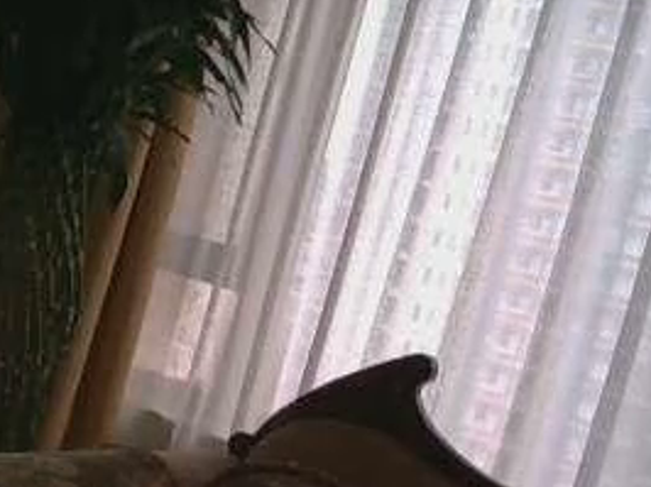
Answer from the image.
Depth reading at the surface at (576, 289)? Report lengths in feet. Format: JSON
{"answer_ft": 7.4}
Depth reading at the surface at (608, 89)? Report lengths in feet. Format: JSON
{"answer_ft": 7.6}
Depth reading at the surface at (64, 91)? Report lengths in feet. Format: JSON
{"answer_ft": 6.9}
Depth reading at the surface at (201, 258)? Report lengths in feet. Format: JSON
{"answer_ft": 9.2}
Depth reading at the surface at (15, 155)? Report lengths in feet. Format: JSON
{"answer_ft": 7.1}
